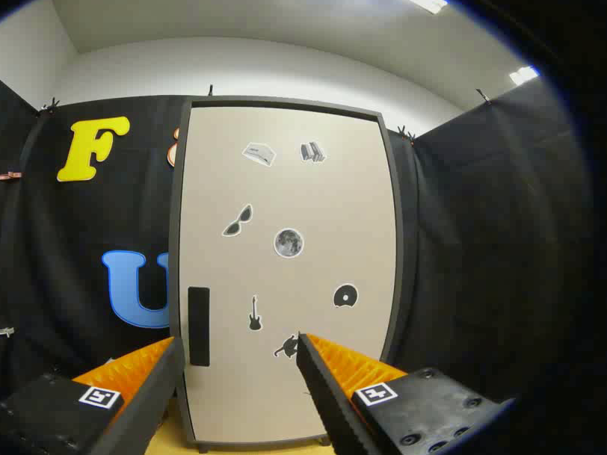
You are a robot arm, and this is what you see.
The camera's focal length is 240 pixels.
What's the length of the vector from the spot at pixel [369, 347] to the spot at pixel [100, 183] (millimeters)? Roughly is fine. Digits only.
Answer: 957
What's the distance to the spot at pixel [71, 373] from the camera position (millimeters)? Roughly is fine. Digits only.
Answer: 429
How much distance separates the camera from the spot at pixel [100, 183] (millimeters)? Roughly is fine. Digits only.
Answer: 630
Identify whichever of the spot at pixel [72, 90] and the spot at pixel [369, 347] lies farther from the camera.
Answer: spot at pixel [72, 90]
